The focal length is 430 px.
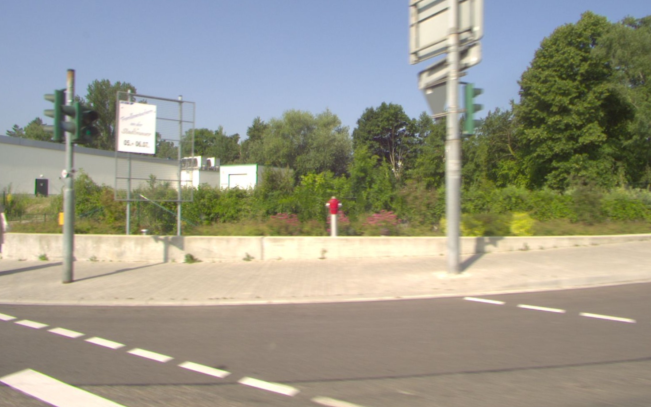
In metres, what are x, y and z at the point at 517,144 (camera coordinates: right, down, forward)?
(21.81, -6.39, 48.48)

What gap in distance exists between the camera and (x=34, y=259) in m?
9.67

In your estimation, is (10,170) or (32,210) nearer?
(32,210)

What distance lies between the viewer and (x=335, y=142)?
204ft

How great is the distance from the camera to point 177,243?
363 inches

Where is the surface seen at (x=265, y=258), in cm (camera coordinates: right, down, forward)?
(-124, 109, 910)

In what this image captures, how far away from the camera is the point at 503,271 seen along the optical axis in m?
7.19

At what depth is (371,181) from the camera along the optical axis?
25.6 metres

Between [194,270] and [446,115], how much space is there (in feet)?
17.5

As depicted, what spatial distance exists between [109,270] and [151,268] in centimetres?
76

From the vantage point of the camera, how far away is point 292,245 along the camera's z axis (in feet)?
29.7

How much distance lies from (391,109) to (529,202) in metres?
35.6

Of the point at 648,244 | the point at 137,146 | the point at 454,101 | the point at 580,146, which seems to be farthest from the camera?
the point at 580,146

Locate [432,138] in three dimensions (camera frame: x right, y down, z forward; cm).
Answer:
(1295, -757, 5210)

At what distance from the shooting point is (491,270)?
732 cm

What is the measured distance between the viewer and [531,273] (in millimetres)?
6907

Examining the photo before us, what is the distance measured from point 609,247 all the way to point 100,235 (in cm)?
1085

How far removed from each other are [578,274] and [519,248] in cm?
246

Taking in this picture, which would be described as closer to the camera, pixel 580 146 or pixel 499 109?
pixel 580 146

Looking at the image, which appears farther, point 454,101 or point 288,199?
point 288,199

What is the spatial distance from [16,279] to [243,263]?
386 cm

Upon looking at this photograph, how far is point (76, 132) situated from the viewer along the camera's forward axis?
286 inches

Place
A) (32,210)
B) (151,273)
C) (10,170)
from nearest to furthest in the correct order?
1. (151,273)
2. (32,210)
3. (10,170)
